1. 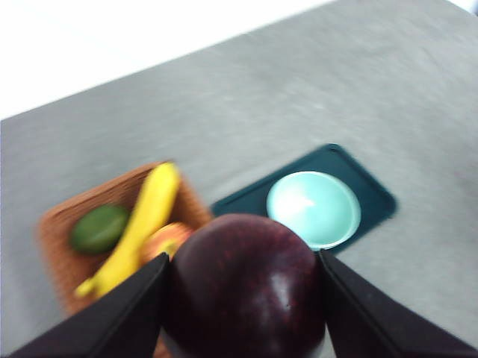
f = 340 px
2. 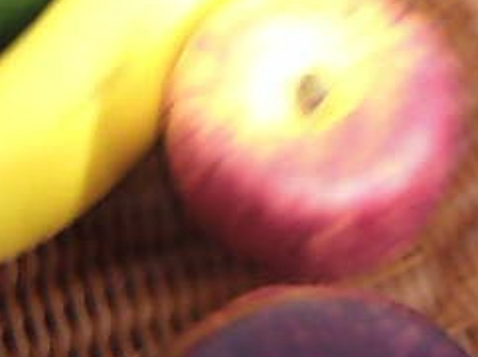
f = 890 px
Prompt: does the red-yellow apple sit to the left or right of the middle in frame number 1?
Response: left

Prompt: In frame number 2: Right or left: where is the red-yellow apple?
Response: right

